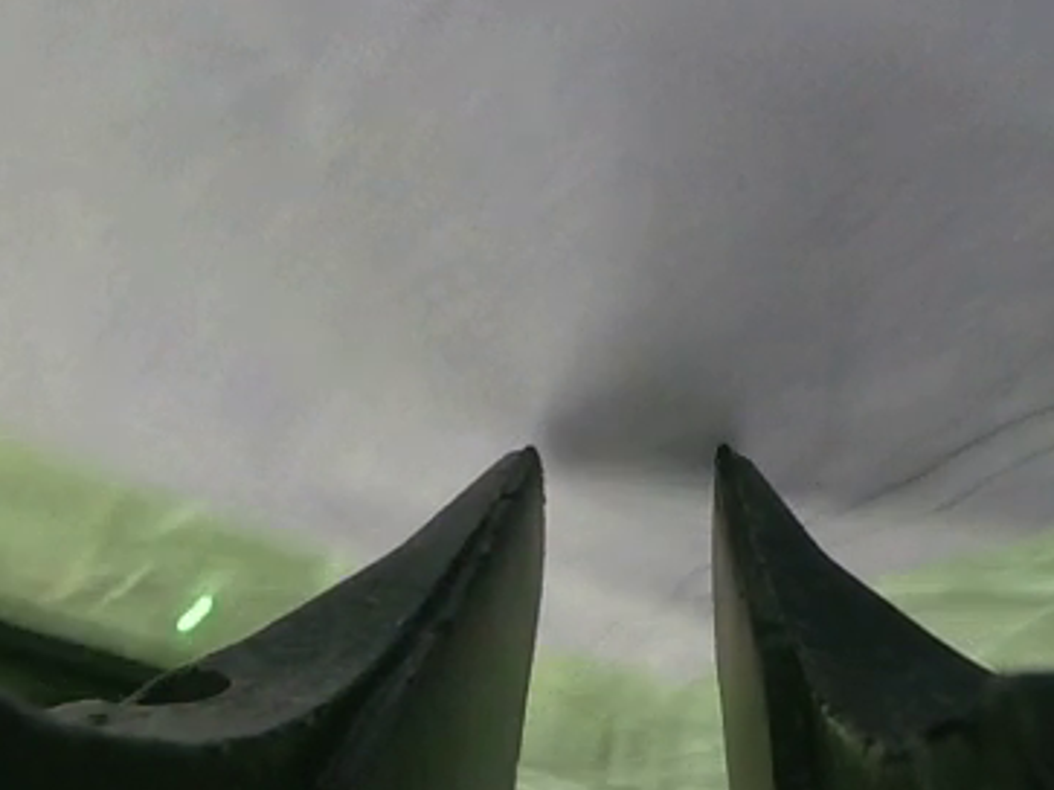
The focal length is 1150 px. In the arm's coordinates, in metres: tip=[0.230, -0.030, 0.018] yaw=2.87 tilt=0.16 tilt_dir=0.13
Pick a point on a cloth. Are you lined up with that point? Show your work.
Cloth: pixel (974, 82)
Going straight down, the gripper lands at: (632, 439)
Offset right in the image ~ 0.031 m
Offset up in the image ~ 0.066 m
Image right, in the arm's axes = (cos(yaw), sin(yaw)) = (cos(2.87), sin(2.87)) = (-0.963, 0.268)
Image up, in the arm's axes = (-sin(yaw), cos(yaw)) = (-0.268, -0.963)
Move = offset right * image right + offset up * image up = 0.031 * (-0.963, 0.268) + 0.066 * (-0.268, -0.963) = (-0.048, -0.055) m
New position = tip + move = (0.230, -0.030) + (-0.048, -0.055) = (0.182, -0.085) m
Distance to move = sqrt((-0.048)**2 + (-0.055)**2) = 0.073 m
Lined up (within 0.02 m)? 0.073 >= 0.02, so no
